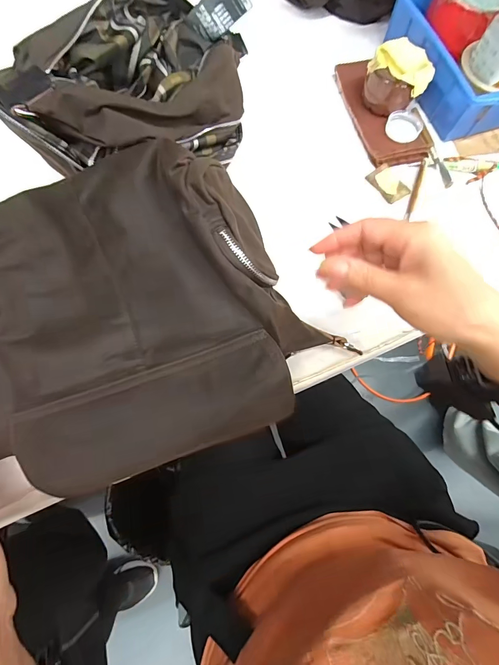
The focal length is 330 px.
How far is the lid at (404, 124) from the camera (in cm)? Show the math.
Endpoints: (384, 127), (423, 127)
Actual size: about 4.6 cm
Size in pixels = 423 - 384 = 39 px
Depth = focal length * actual size / size in pixels = 330 * 4.6 / 39 = 38.9 cm
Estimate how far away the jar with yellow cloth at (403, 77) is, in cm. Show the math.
Endpoints: (417, 46), (371, 112)
Actual size: about 9.4 cm
Size in pixels = sqrt((417 - 371)^2 + (112 - 46)^2) = 80 px
Depth = focal length * actual size / size in pixels = 330 * 9.4 / 80 = 38.8 cm
